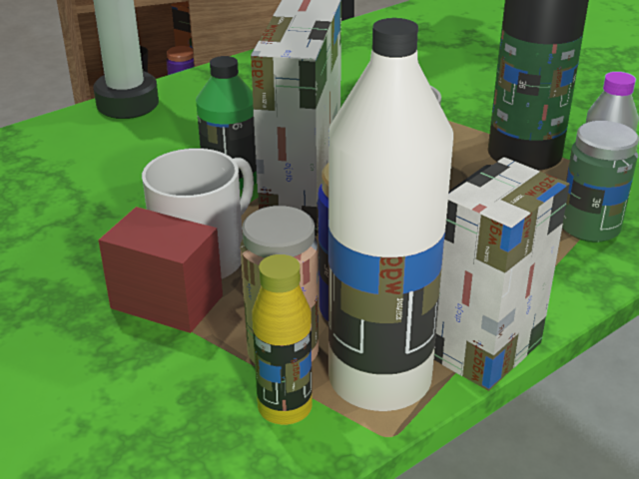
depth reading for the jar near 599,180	88.8 cm
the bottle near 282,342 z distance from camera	68.1 cm
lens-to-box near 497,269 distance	69.3 cm
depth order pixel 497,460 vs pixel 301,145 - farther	Pixel 497,460
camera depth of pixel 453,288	73.5 cm
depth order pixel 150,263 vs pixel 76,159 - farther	Pixel 76,159
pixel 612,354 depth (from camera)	196.6 cm
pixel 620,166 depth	87.9 cm
